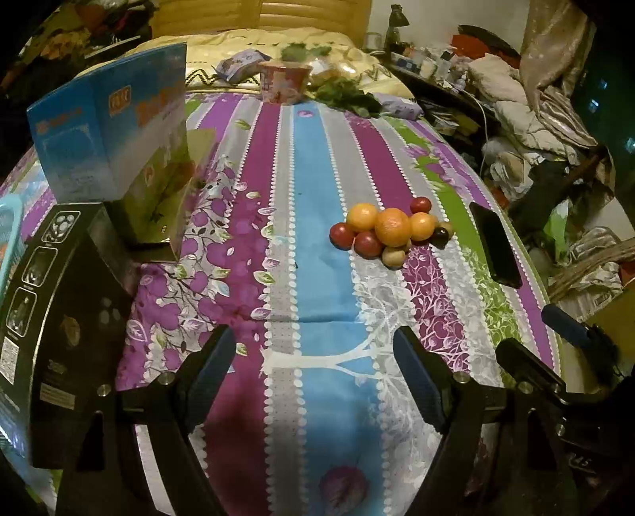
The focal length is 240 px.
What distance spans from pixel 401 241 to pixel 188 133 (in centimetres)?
34.3

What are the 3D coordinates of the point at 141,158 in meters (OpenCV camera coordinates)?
(-0.150, -0.091, 0.155)

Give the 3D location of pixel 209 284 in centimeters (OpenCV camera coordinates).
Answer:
(-9.5, 1.7, 20.2)

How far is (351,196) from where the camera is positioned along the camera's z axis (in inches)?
12.28

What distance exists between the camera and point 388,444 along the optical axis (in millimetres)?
149

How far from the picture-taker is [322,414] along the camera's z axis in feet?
0.526

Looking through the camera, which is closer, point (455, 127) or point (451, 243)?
point (451, 243)

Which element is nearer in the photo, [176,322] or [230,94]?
[176,322]

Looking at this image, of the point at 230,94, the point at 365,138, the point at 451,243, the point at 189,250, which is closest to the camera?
the point at 189,250

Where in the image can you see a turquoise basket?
(7, 237)

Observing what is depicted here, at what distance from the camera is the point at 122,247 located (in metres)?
0.158

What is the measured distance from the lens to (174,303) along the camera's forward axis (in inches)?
7.38

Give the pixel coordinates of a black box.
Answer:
(51,313)

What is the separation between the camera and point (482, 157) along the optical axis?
1117mm

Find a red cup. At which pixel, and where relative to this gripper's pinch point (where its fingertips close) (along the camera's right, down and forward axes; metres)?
[283,81], offset (-0.074, -0.446, 0.302)

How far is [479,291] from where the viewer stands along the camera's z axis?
10.23 inches

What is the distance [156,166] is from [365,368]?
26.9 cm

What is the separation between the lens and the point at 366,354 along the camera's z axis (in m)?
0.195

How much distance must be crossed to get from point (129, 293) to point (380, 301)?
23.8 cm

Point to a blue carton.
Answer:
(115, 135)

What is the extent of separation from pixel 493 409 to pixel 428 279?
8.63 inches
